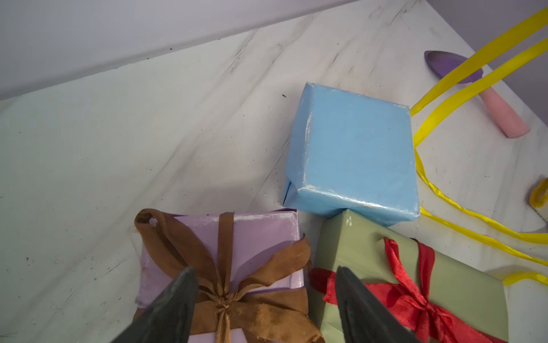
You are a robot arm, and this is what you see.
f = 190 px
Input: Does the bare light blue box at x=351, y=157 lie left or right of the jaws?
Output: My answer: right.
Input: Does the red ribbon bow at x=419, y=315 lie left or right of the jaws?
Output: My answer: right.
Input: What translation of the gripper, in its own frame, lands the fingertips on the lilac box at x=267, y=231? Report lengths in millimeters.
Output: Using the gripper's own axes, the move from the fingertips to the lilac box at x=267, y=231 is 2 mm to the left, 38 mm down and 69 mm forward.
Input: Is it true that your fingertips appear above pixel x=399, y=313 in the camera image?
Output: Yep.
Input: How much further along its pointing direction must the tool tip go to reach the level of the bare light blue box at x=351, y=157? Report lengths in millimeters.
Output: The bare light blue box at x=351, y=157: 128 mm.
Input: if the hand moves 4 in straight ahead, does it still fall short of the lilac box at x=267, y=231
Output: nope
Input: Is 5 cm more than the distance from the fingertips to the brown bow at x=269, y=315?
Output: nope
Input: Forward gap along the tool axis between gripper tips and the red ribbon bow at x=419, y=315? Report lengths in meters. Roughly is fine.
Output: 0.04 m ahead.
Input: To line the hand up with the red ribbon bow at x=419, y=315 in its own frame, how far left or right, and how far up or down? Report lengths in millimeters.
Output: Move the gripper 136 mm to the right and 102 mm down.
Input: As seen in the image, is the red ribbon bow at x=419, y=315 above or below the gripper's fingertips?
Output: The red ribbon bow at x=419, y=315 appears below the gripper's fingertips in the image.
